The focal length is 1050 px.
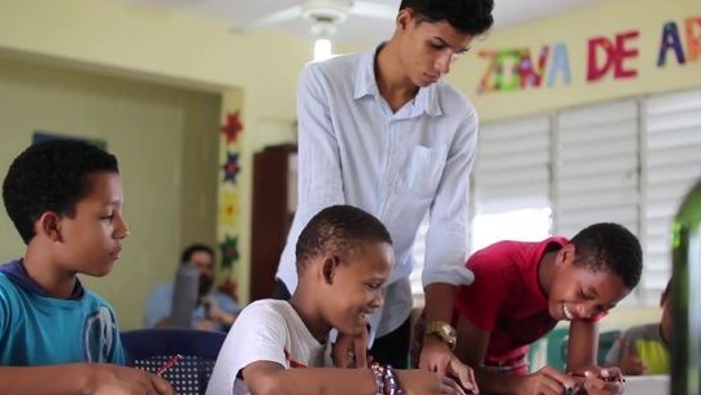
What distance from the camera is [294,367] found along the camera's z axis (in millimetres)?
1502

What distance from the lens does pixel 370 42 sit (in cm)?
687

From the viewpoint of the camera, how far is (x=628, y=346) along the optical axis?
3.82 meters

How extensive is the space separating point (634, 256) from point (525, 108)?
418 centimetres

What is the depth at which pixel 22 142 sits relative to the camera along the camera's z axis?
21.4 feet

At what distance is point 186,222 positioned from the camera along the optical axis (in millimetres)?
7282

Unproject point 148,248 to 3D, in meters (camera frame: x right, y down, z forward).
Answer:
(-1.37, 0.35, 7.13)

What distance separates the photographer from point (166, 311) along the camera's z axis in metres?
6.35

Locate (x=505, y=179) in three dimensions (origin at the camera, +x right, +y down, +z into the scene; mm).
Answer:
(914, -103, 6150)

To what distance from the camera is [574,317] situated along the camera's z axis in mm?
2008

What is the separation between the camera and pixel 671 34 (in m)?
5.40

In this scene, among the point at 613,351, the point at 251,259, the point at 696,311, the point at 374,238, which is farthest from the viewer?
the point at 251,259

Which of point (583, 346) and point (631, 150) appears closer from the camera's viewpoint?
point (583, 346)

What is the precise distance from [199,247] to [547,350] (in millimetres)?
2670

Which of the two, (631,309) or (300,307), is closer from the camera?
(300,307)

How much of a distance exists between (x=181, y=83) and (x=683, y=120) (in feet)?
9.99

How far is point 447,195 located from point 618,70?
12.7 ft

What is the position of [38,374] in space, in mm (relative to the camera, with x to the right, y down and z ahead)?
(-380, 215, 1273)

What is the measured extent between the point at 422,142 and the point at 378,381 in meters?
0.69

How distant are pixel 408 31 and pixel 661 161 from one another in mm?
3808

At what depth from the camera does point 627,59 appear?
5.58 metres

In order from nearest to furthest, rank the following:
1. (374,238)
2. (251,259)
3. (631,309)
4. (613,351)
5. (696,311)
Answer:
(696,311) < (374,238) < (613,351) < (631,309) < (251,259)

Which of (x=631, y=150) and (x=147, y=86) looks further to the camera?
(x=147, y=86)
